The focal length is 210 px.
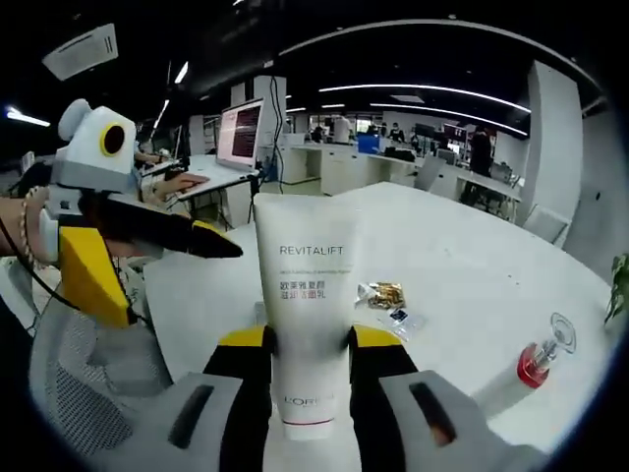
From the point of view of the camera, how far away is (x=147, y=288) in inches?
12.86

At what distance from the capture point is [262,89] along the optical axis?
3.87 metres

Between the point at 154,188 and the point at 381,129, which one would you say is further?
the point at 381,129

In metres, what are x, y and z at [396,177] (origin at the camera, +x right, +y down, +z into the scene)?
(1.164, -0.819, 2.623)

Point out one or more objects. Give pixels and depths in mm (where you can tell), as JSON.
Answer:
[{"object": "tube", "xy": [309, 295], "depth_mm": 100}, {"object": "small red bottle", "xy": [536, 363]}]

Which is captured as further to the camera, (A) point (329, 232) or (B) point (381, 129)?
(B) point (381, 129)

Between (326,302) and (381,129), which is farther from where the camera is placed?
(381,129)

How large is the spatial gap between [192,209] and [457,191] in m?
2.81

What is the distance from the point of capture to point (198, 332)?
259 millimetres

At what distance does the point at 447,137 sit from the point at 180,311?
5.50 metres

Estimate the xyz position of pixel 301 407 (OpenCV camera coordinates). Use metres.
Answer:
(-0.006, 0.098, 0.090)

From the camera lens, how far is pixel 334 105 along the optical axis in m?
5.05

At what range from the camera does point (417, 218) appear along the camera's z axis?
0.65m

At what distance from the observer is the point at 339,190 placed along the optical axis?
2975 mm

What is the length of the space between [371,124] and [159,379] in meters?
6.21

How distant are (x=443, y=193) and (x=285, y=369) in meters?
2.37

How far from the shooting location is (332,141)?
14.169 ft

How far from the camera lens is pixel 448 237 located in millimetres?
529
